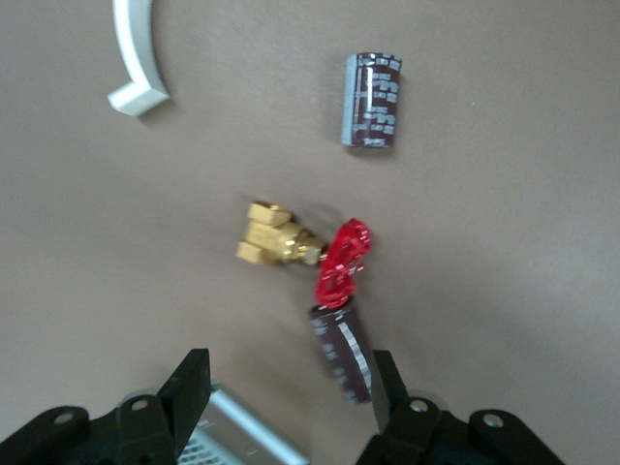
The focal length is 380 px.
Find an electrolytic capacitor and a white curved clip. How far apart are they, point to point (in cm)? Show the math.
Electrolytic capacitor: pixel (339, 328), depth: about 22.0 cm
White curved clip: pixel (145, 92), depth: about 21.1 cm
Gap across the image: about 17.5 cm
Depth gap = 22.0 - 21.1 = 0.9 cm
Straight-line distance = sqrt(gap across the image^2 + depth gap^2) = sqrt(17.5^2 + 0.9^2) = 17.5 cm
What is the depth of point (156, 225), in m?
0.247
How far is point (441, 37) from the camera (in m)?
0.210
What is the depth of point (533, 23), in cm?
20.4
